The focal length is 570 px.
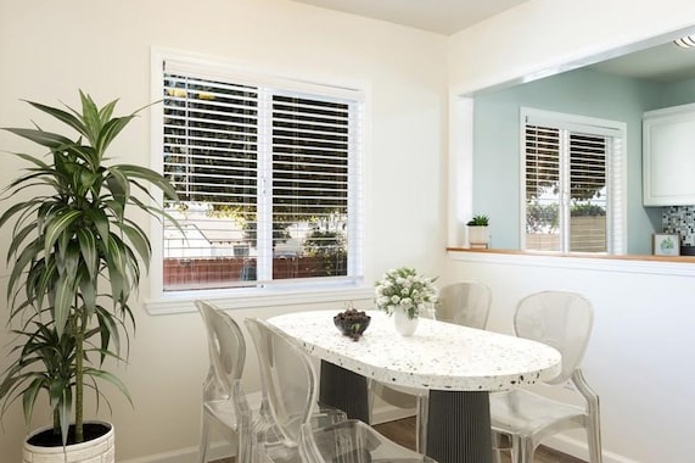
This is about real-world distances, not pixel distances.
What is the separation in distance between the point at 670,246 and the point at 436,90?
2853 mm

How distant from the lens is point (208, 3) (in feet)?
10.7

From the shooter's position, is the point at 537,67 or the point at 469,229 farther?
the point at 469,229

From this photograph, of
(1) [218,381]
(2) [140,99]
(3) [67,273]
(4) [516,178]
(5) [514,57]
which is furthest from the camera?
(4) [516,178]

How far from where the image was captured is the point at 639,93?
17.6 feet

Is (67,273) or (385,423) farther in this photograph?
(385,423)

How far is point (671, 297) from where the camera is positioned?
2784mm

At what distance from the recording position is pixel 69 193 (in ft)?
7.51

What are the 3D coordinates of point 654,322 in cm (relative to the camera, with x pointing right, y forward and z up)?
(155, 287, -46)

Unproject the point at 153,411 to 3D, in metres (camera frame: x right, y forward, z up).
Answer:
(-1.05, 3.11, -0.97)

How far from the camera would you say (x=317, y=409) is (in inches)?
95.2

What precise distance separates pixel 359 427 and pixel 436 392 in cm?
34

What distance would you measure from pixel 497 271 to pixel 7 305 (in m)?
2.81

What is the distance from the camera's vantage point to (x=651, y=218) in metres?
5.44

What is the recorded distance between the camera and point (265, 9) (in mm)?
3450

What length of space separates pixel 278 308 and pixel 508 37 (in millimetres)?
2284

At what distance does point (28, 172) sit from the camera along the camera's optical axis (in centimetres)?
274

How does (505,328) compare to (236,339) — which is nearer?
(236,339)

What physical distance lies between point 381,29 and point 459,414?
2.79 m

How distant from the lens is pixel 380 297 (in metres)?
2.36

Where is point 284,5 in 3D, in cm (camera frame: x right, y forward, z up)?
(-39, 351, 139)

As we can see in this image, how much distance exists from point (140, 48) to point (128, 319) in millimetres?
1457

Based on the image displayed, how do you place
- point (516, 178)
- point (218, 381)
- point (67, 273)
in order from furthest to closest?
point (516, 178) → point (218, 381) → point (67, 273)
